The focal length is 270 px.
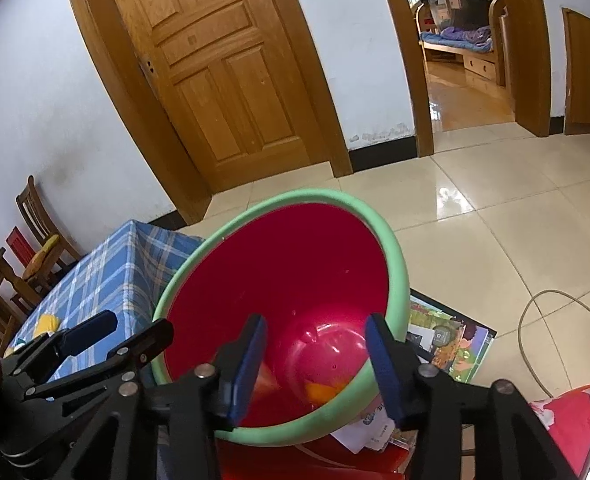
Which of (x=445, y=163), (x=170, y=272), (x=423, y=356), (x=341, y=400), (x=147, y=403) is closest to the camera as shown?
(x=147, y=403)

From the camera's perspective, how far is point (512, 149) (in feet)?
3.45

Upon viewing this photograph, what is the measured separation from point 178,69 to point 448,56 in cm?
373.1

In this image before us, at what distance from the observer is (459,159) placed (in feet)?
3.69

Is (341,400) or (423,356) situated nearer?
(341,400)

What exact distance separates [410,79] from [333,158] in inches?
21.34

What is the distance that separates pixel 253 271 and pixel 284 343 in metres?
0.14

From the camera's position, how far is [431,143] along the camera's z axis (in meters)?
1.18

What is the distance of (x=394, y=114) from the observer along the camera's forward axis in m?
1.11

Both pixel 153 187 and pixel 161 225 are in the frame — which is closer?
pixel 153 187

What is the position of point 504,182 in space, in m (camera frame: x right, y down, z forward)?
(0.913, -0.269, 0.909)

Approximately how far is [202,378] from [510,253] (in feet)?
3.12

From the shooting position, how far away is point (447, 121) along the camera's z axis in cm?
145.8

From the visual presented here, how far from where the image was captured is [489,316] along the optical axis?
57.8 centimetres

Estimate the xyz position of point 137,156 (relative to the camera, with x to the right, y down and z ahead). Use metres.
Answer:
(-0.853, -0.455, 1.231)

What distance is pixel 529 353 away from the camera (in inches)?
17.76

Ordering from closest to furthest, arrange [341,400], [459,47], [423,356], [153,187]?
[341,400]
[423,356]
[153,187]
[459,47]

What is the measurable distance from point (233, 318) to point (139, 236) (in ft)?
0.74

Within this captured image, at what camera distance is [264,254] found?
1.103ft

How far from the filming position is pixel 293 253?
1.106 feet

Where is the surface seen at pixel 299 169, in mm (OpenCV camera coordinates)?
(24, -413, 1539)

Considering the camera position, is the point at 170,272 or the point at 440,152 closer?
the point at 170,272

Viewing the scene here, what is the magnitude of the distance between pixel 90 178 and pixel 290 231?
1.63 m
